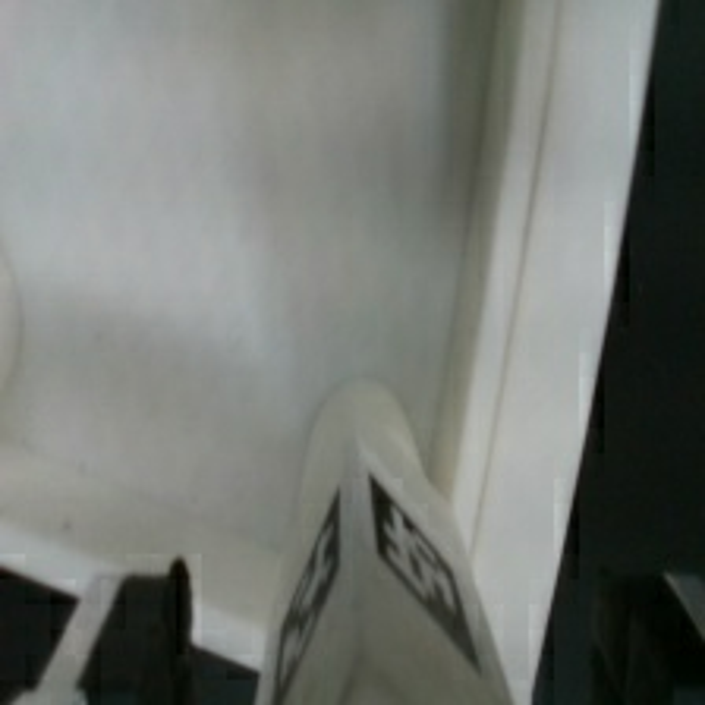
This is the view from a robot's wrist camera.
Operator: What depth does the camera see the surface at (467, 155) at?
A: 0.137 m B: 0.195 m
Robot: A: 0.137 m
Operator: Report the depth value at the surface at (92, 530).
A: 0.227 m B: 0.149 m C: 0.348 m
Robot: B: 0.149 m
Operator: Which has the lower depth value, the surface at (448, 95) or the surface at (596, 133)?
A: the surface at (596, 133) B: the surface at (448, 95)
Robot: A: the surface at (596, 133)
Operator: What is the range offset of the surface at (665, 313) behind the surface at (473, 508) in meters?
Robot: 0.021 m
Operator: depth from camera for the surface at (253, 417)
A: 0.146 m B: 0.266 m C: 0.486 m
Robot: A: 0.146 m
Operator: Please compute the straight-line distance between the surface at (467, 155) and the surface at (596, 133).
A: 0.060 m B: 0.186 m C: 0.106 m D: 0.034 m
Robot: D: 0.034 m
